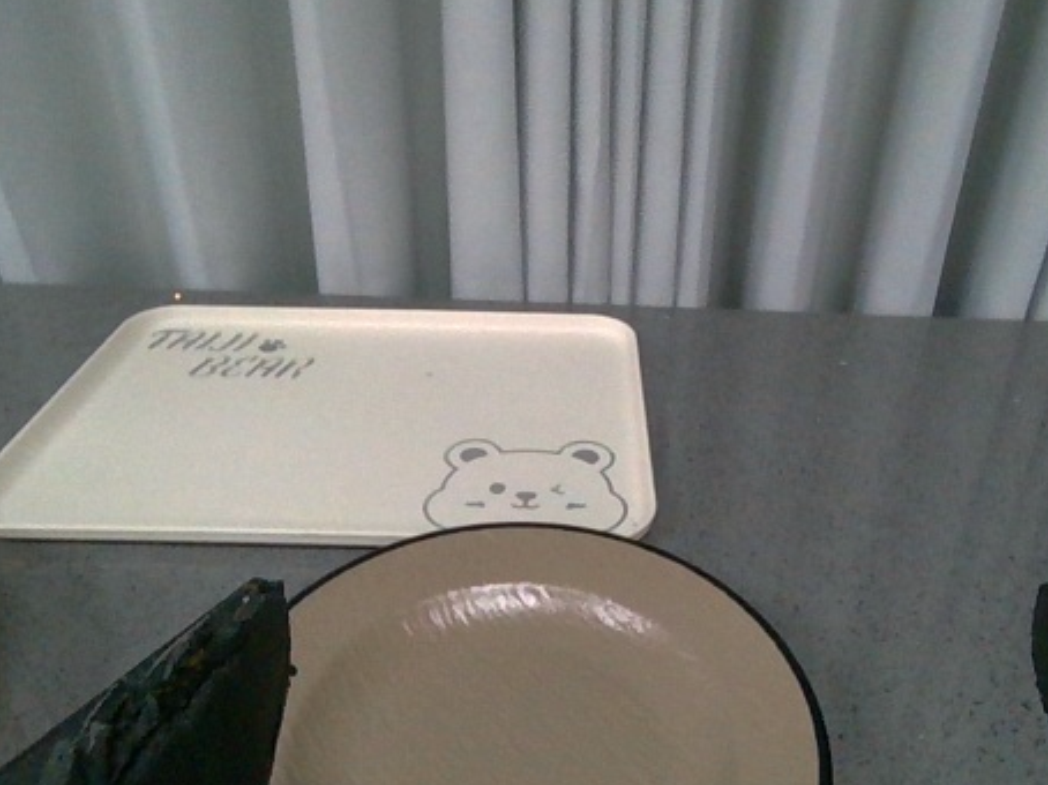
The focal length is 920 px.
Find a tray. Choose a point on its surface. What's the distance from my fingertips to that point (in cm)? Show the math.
Where the fingertips would meet: pixel (638, 610), depth ≈ 10.0 cm
Tray: pixel (213, 425), depth ≈ 57.6 cm
Forward = object depth − fingertip depth = 57.6 − 10.0 = 47.6 cm
Right of the fingertips ≈ -22.9 cm
Down from the fingertips ≈ -0.9 cm
Distance = √(forward² + right² + down²) = √(47.6² + (-22.9)² + (-0.9)²) = 52.8 cm
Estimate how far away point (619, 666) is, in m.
0.386
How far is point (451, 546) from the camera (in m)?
0.412
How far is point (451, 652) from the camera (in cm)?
38.8
